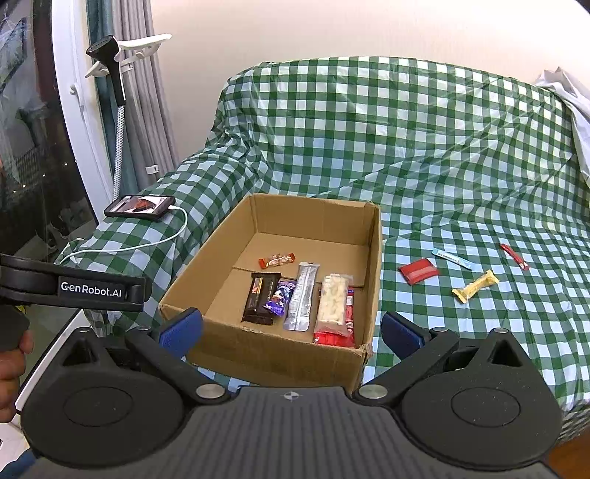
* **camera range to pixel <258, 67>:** 73.0 cm
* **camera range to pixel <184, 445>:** 3.8 cm
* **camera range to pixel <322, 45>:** 72.1 cm
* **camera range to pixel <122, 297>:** 14.4 cm
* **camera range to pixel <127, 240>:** 42.6 cm
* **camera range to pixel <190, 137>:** 107.1 cm
